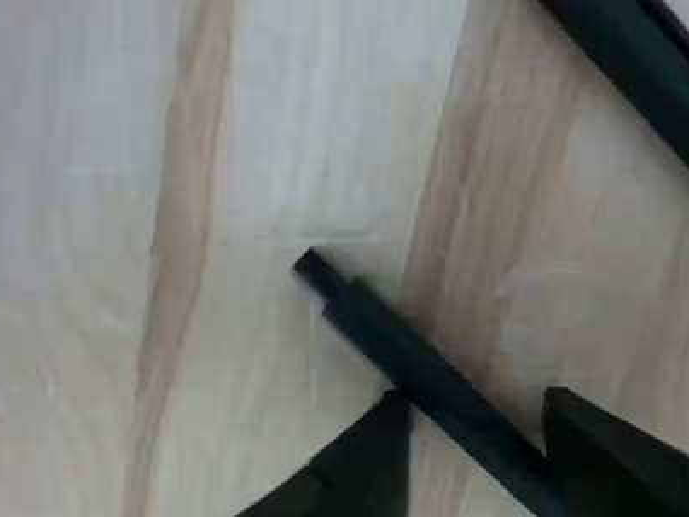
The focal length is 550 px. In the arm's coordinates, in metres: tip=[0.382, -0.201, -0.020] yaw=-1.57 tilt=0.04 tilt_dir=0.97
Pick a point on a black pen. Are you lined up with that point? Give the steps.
Black pen: pixel (382, 342)
Where the gripper would land: (473, 409)
Offset right in the picture ~ -0.016 m
Offset up in the picture ~ 0.021 m
Picture right, in the arm's axes = (cos(yaw), sin(yaw)) = (cos(-1.57), sin(-1.57)) = (0.001, -1.000)
Picture up, in the arm's axes = (-sin(yaw), cos(yaw)) = (1.000, 0.001)
Move = offset right * picture right + offset up * picture up = -0.016 * (0.001, -1.000) + 0.021 * (1.000, 0.001) = (0.021, 0.016) m
Goal = tip + move = (0.382, -0.201) + (0.021, 0.016) = (0.403, -0.185) m
Distance to move = sqrt(0.021**2 + 0.016**2) = 0.026 m
Lined up (within 0.02 m)? 0.026 >= 0.02, so no
